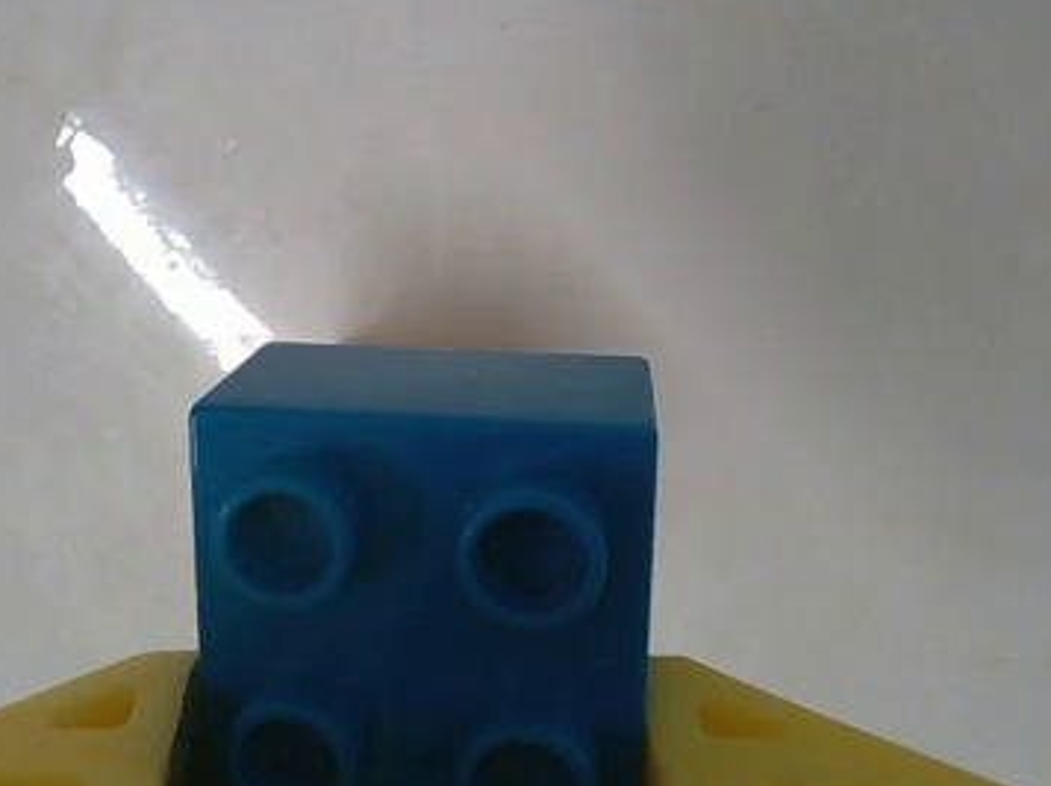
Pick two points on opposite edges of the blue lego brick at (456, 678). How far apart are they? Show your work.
Physical size: about 3.0 cm
Edges: (198, 673), (646, 683)
Size in pixels = sqrt((646 - 198)^2 + (683 - 673)^2) = 448 px
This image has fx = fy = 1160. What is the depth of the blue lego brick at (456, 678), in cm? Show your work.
Distance from the camera = focal length * physical size / size in pixels = 1160 * 3.0 / 448 = 7.8 cm
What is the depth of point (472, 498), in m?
0.075
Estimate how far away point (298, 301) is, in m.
0.193
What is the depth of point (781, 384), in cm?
17.4
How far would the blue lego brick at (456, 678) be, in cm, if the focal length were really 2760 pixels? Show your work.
Distance from the camera = focal length * physical size / size in pixels = 2760 * 3.0 / 448 = 18.5 cm
